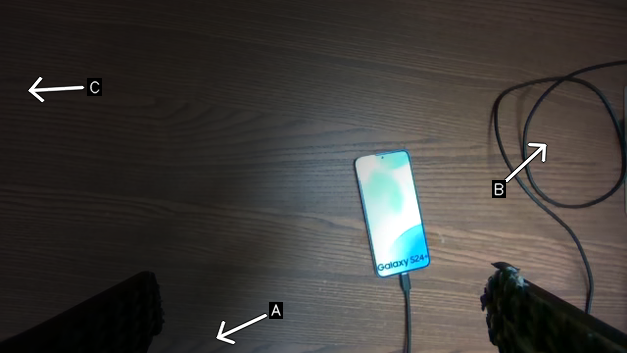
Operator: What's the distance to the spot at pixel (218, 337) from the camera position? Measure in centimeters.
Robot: 38.1 cm
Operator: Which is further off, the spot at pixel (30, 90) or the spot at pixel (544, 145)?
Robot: The spot at pixel (544, 145)
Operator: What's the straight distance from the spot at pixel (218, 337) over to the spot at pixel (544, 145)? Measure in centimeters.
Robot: 52.1 cm
